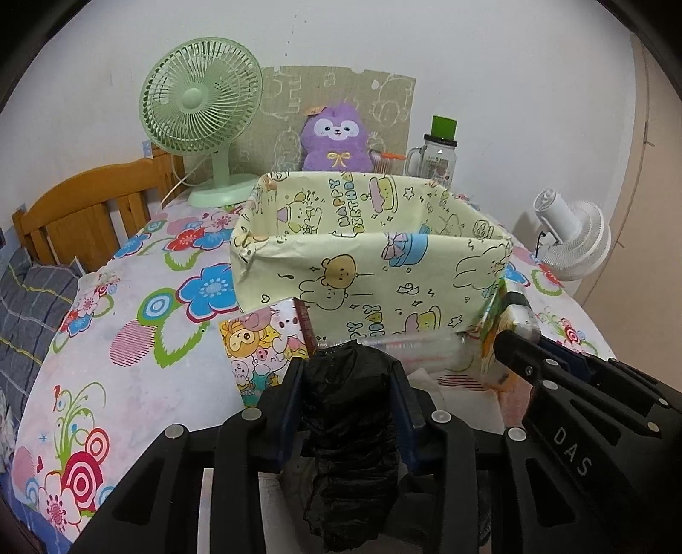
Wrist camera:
[request] What distance is the green desk fan at (200,106) from the camera at, in cm?
[reply] 27.1 cm.
[request] Give me the range from the camera to the purple plush toy at (337,136). (Unit: cm)
[reply] 44.5 cm.
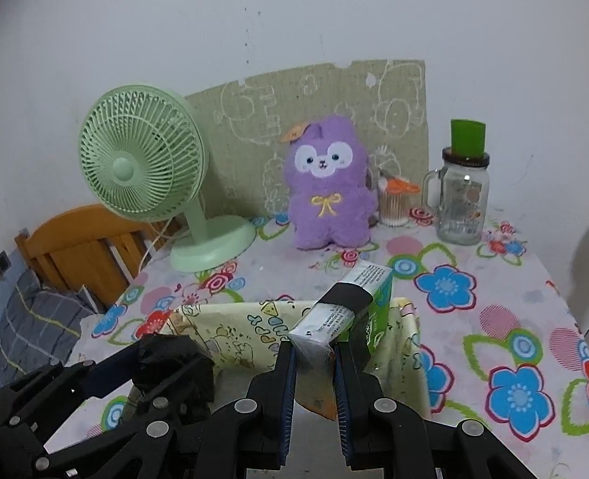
[request] What distance is the yellow fabric bin at (241,327) from the camera at, in cm?
[reply] 22.5 cm.
[request] Give me the range from the camera to the tissue pack at (334,318). (Unit: cm)
[reply] 11.3 cm.
